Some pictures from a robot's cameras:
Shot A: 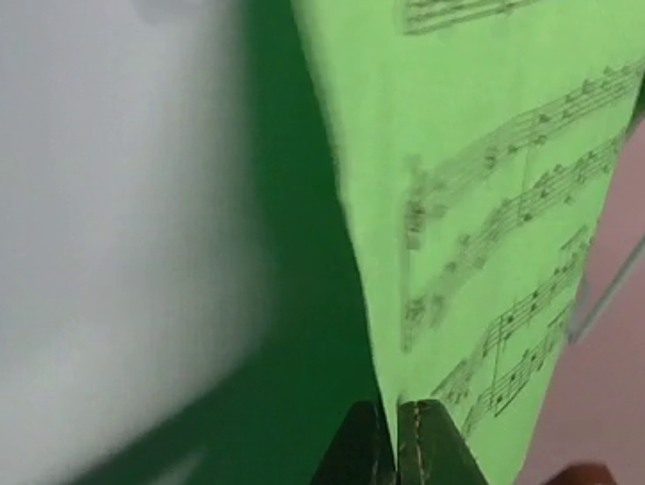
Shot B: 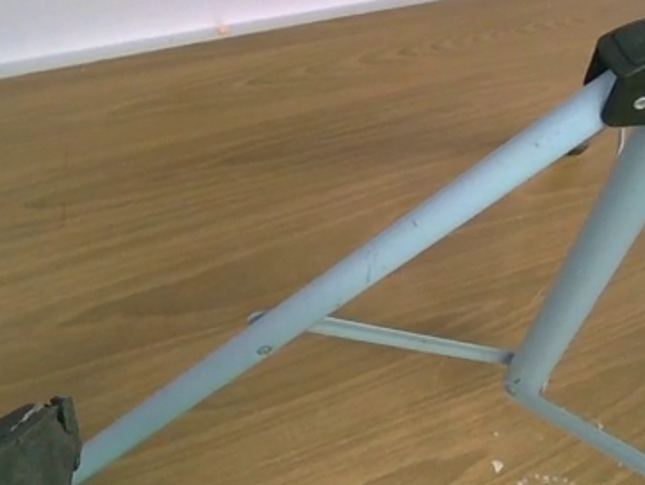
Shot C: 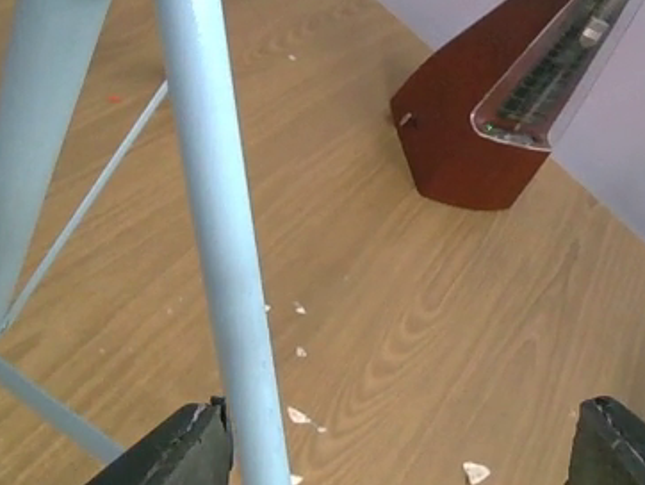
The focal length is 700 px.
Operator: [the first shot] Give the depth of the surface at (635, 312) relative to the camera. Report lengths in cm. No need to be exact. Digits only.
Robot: 65
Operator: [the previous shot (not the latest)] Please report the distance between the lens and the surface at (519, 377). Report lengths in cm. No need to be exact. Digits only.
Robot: 33
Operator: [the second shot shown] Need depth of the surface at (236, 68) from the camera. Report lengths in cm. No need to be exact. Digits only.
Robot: 54
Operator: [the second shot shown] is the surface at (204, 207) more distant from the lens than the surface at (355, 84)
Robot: No.
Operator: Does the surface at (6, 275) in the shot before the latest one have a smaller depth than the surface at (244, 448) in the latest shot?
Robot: No.
